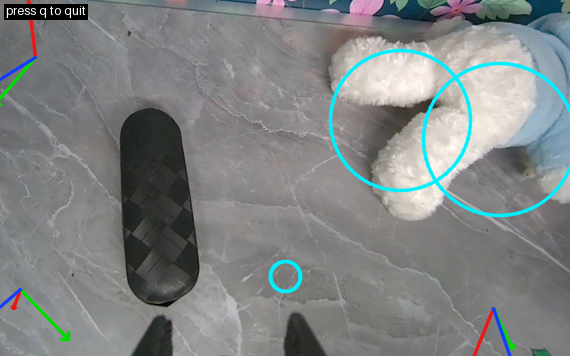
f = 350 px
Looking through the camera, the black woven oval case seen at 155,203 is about 28.6 cm away.
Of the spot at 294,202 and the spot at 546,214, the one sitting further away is the spot at 546,214.
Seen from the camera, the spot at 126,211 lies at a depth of 28.1 cm.
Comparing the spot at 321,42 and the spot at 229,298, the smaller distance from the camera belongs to the spot at 229,298.
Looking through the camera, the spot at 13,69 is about 32.3 cm away.
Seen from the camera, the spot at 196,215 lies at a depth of 33.0 cm.
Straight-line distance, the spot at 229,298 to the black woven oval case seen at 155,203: 10.2 cm.
